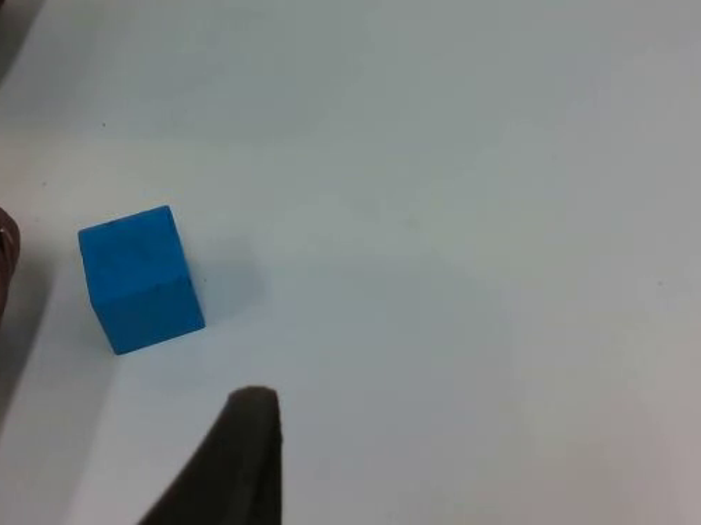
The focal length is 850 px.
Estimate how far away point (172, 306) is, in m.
0.430
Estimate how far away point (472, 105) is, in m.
0.546
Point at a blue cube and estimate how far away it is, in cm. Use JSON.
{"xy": [145, 306], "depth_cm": 42.3}
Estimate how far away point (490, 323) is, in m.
0.441
